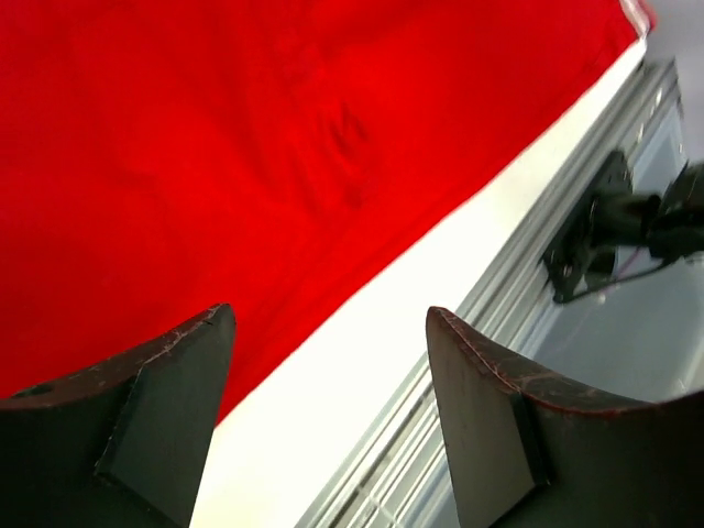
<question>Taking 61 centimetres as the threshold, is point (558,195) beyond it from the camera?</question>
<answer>No</answer>
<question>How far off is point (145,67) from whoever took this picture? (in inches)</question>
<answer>7.9 inches</answer>
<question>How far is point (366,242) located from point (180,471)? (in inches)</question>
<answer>8.4 inches</answer>
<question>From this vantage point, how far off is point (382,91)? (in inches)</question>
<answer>11.4 inches</answer>
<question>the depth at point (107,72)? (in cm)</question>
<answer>19.3 centimetres</answer>
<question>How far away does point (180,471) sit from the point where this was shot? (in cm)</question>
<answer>10.5 centimetres</answer>
